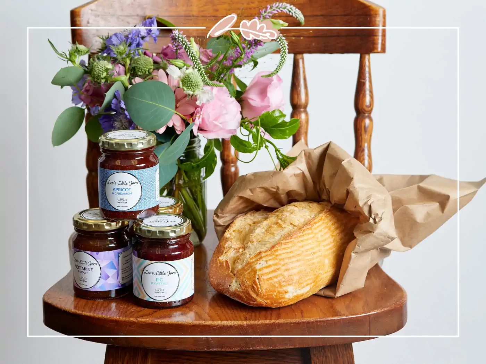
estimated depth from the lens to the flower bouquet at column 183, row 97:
91.9 centimeters.
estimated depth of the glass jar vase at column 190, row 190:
101.5 centimeters.
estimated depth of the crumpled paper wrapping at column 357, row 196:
86.6 centimeters.
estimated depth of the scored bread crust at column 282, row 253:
84.2 centimeters.
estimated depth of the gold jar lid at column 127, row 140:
84.3 centimeters.
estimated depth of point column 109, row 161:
85.2 centimeters.
